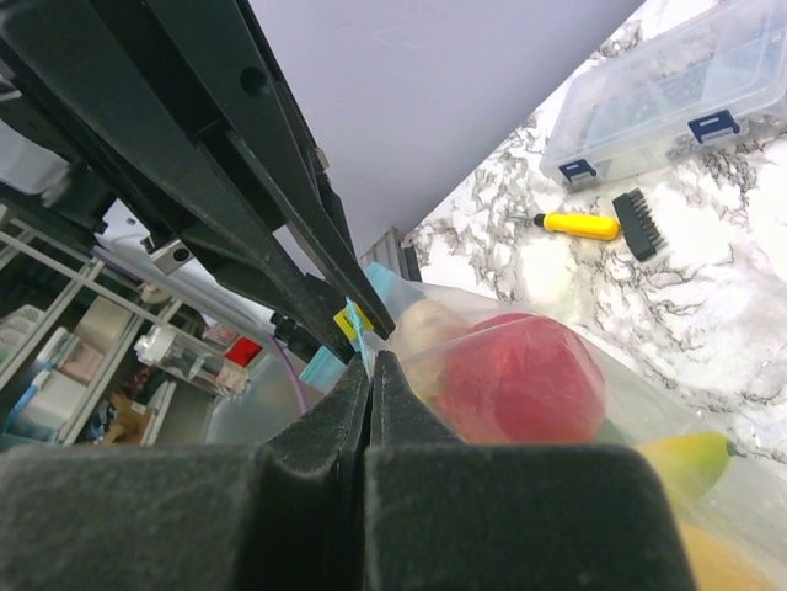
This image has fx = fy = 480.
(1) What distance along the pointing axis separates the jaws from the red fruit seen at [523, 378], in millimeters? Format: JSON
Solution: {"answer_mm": 33}
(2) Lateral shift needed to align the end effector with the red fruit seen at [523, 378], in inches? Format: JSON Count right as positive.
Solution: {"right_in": 2.5}
